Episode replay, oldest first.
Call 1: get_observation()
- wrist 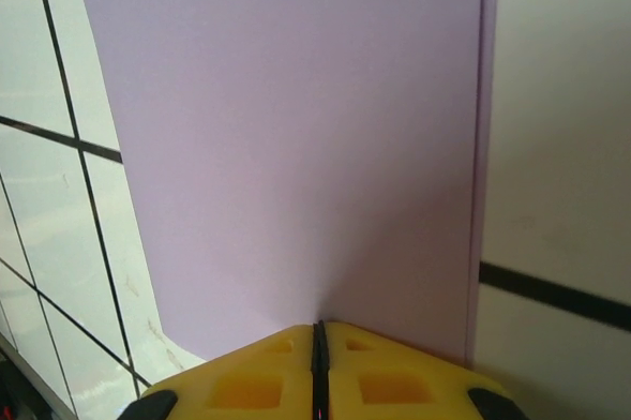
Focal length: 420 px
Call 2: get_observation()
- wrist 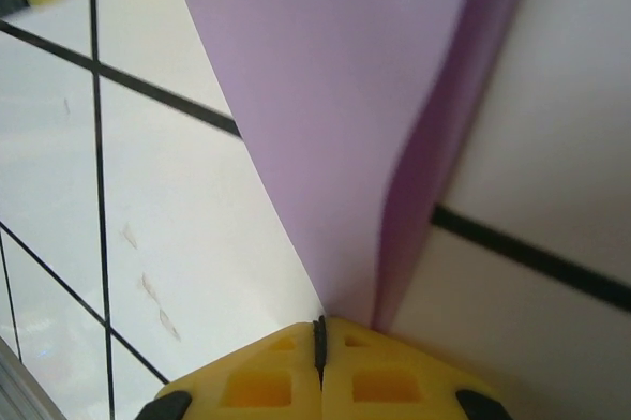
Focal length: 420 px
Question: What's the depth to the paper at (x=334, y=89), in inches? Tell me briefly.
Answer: 3.0 inches or so.

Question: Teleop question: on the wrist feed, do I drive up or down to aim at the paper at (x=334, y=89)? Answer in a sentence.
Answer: Go up.

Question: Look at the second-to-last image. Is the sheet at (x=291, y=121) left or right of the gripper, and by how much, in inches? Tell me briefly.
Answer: Something like 0.2 inches left.

